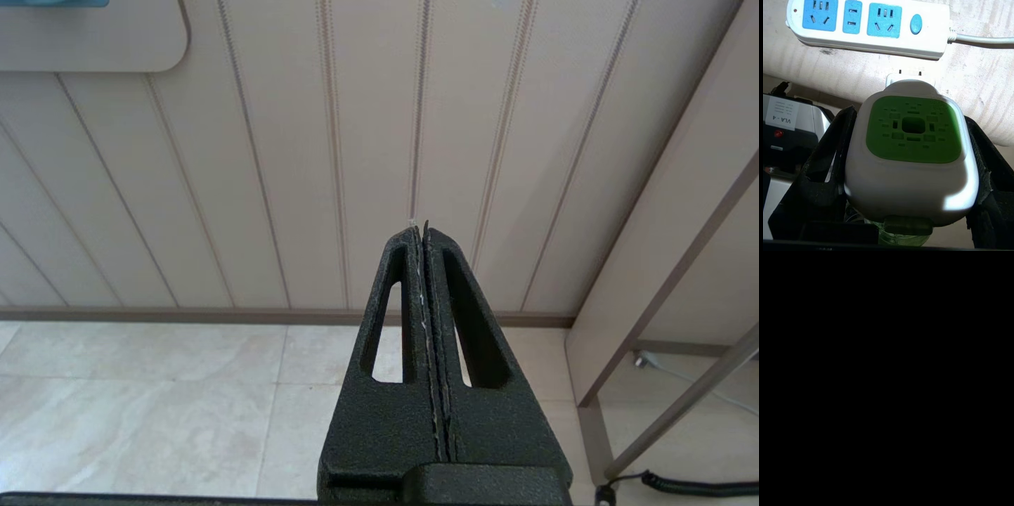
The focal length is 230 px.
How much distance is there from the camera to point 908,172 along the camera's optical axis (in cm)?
7.9

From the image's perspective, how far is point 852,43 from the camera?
0.845 ft

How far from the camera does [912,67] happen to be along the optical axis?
0.923ft

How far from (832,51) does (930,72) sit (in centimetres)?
12.3

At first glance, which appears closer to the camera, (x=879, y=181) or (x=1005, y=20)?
(x=879, y=181)

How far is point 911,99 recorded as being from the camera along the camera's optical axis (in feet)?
0.336

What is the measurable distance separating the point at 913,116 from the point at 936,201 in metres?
0.035

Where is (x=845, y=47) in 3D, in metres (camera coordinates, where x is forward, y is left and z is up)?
(0.278, 0.053, 0.094)

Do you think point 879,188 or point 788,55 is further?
point 788,55

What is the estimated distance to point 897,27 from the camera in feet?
0.826

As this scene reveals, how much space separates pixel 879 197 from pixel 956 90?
244mm

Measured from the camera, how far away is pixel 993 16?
0.273 meters

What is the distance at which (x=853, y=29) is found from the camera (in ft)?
0.823

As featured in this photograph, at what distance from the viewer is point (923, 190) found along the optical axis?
3.03 inches

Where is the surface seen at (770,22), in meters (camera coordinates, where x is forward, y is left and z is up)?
(0.285, 0.148, 0.130)

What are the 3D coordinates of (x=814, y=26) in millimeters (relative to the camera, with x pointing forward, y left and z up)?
(250, 82, 109)

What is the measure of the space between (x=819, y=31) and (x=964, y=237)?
3.670ft

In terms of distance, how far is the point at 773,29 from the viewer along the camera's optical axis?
0.938 ft

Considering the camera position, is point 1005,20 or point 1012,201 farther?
point 1005,20

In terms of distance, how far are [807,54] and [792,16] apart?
45 millimetres

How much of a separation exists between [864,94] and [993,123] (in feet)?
0.563
